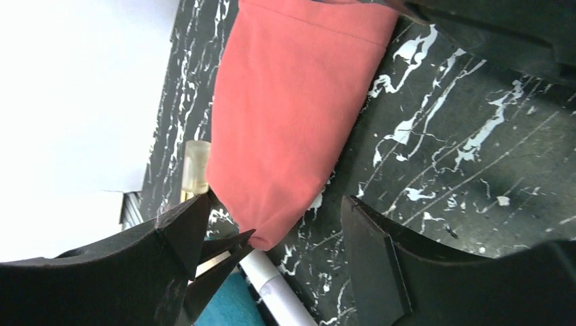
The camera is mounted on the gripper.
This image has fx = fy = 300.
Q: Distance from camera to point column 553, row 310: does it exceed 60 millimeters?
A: nope
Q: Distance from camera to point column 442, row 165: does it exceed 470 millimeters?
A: nope
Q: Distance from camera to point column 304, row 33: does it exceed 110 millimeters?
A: yep
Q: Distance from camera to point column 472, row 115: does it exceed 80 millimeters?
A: yep
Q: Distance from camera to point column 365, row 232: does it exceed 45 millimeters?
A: yep
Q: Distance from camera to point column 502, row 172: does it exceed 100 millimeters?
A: yep
